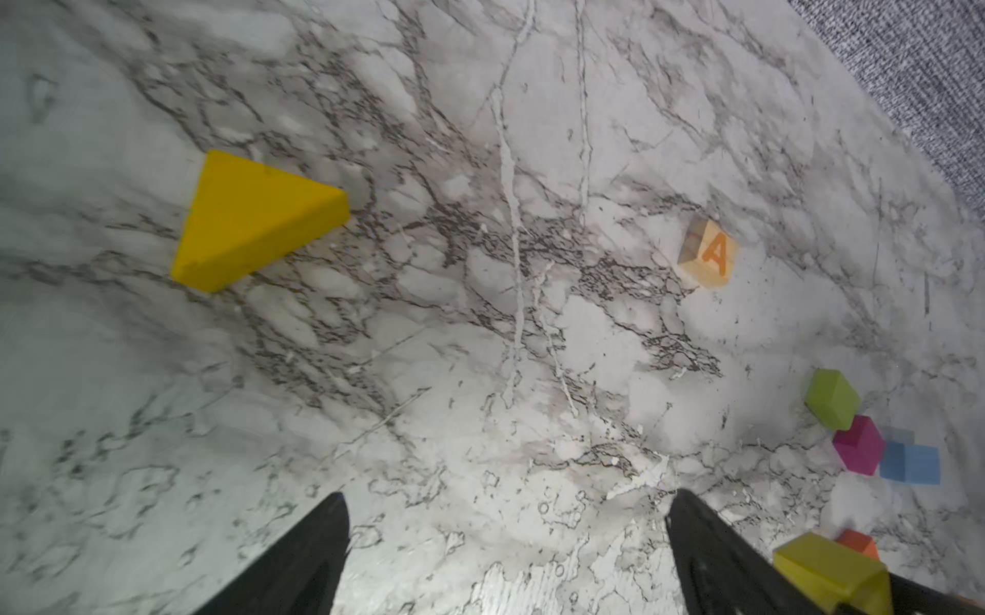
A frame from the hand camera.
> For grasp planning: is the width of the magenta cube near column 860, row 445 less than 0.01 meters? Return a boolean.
false
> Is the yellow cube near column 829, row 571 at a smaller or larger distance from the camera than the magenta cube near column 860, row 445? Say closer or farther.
closer
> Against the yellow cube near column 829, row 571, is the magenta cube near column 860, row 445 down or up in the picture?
up
